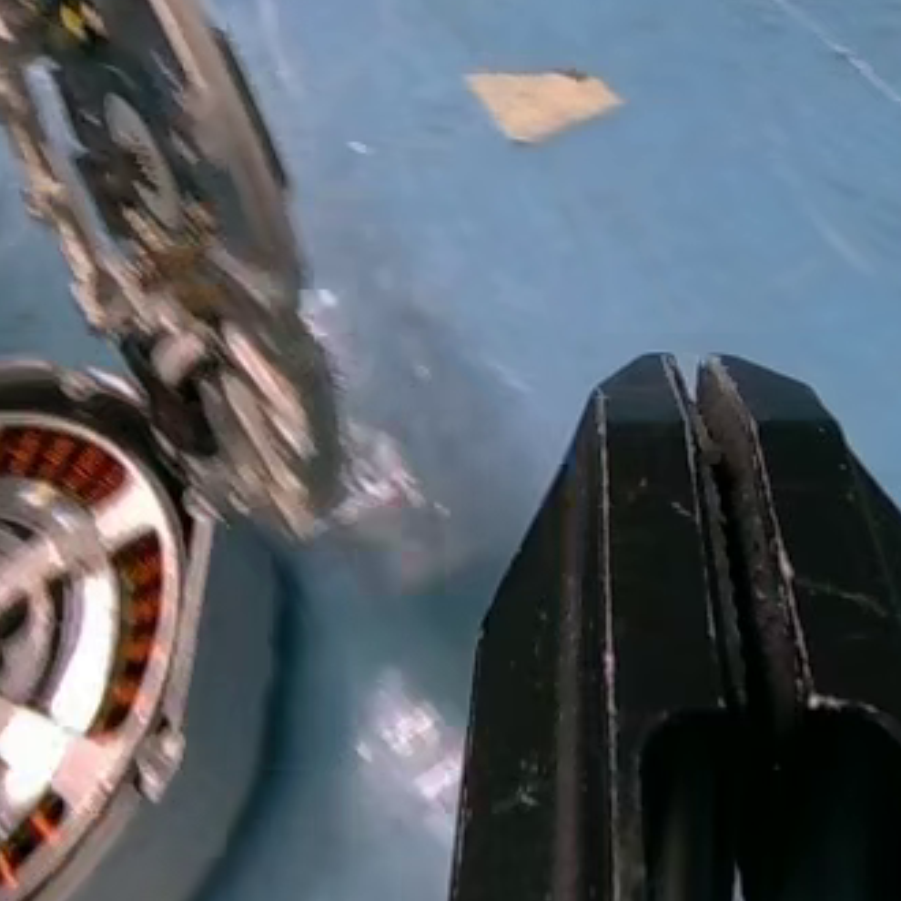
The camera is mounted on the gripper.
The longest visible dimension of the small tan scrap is 1.2 in.
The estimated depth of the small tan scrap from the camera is 9.2 in.
